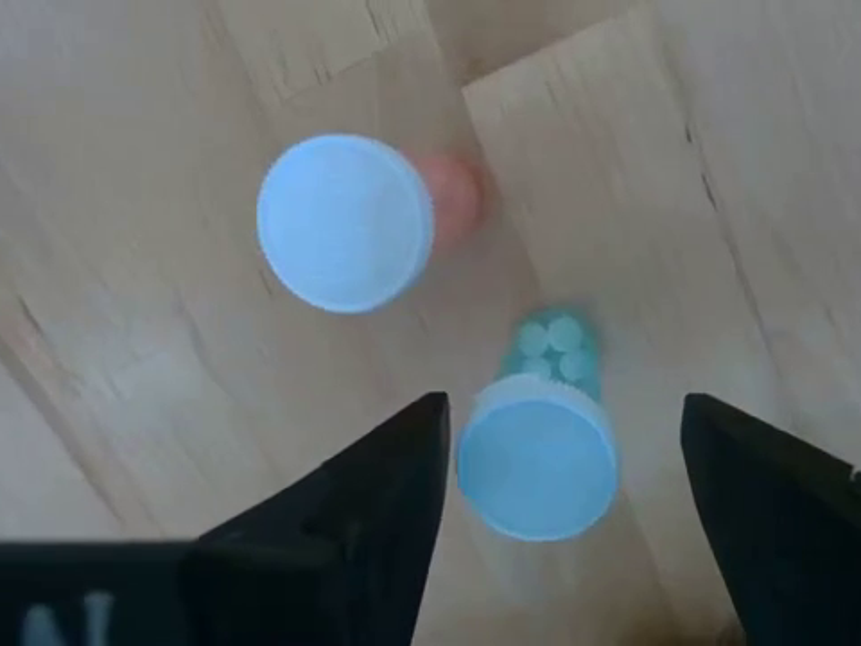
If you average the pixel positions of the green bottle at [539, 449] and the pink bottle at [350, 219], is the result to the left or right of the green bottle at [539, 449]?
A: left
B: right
A: left
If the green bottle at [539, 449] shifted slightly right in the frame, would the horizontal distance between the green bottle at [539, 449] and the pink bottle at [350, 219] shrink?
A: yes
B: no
B: no
